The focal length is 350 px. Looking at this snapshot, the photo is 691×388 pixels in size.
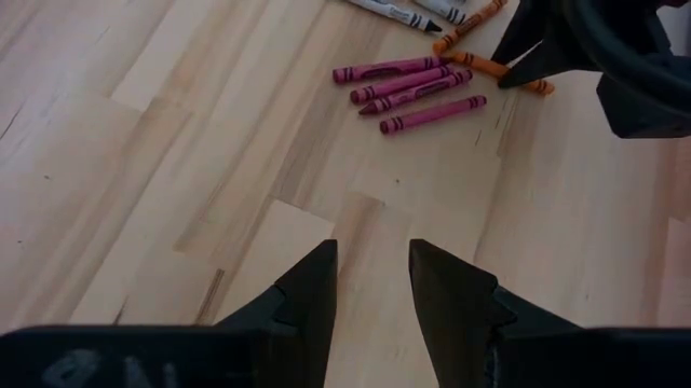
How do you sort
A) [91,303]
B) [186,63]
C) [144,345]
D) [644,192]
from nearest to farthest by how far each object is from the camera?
[144,345] < [91,303] < [186,63] < [644,192]

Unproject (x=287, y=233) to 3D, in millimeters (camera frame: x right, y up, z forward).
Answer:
(-37, -22, 214)

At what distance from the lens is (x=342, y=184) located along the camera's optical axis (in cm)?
22.7

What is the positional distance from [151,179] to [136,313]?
0.077m

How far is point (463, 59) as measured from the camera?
0.847ft

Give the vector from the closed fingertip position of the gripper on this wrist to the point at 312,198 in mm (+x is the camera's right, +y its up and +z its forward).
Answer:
(-32, 18, 112)

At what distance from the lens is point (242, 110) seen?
0.751 ft

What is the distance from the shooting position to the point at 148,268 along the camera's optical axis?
0.647 ft

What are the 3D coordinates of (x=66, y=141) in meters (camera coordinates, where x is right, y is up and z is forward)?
(-0.168, 0.033, 0.206)

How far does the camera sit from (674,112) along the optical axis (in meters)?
0.154

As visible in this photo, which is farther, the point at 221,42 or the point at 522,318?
the point at 221,42

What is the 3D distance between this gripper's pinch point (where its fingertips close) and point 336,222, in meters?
0.113

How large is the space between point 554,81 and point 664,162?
0.108 meters

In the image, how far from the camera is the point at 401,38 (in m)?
0.262

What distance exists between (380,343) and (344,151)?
12.2cm

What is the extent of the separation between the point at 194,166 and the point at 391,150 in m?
0.127

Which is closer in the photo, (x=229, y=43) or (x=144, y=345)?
(x=144, y=345)

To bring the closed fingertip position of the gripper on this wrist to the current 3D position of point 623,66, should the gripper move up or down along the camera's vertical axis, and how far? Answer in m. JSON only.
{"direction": "up", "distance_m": 0.080}

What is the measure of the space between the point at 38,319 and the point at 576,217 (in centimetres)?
33.8

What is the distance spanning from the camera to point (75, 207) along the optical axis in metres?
0.199

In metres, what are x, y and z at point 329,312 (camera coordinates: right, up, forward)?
(-0.004, -0.028, 0.086)

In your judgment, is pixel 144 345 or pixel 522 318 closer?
pixel 144 345

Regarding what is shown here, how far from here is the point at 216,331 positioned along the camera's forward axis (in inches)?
1.36

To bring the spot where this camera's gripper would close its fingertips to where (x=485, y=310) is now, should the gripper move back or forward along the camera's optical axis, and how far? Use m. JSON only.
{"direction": "back", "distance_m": 0.045}

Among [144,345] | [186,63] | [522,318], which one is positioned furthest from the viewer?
[186,63]

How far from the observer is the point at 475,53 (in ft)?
0.884

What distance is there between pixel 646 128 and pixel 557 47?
68mm
